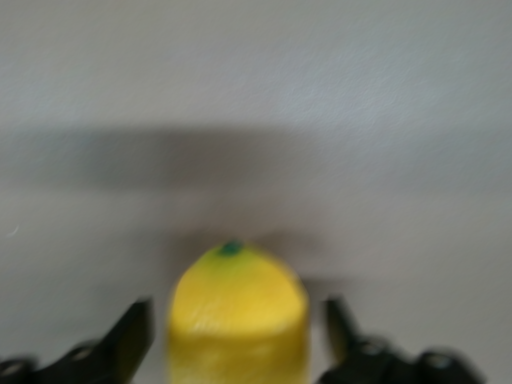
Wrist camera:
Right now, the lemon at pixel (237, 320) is 51mm from the gripper tips.
